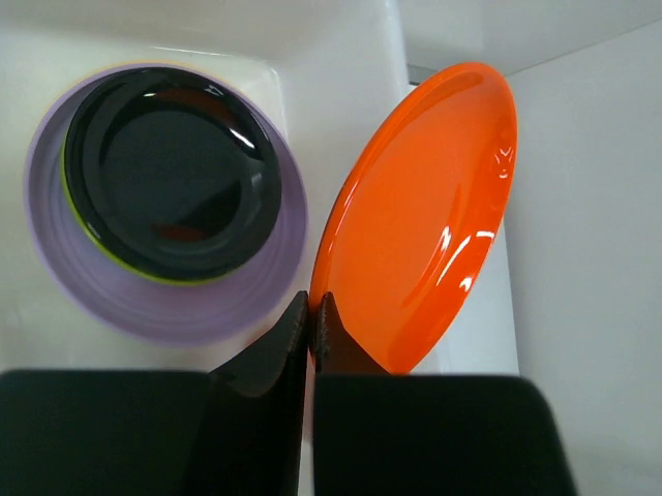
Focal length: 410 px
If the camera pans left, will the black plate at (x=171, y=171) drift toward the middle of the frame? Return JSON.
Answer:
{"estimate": "yes"}
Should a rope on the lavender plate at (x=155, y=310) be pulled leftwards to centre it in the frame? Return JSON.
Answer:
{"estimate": "no"}
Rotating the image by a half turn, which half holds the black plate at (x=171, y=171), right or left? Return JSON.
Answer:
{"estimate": "right"}
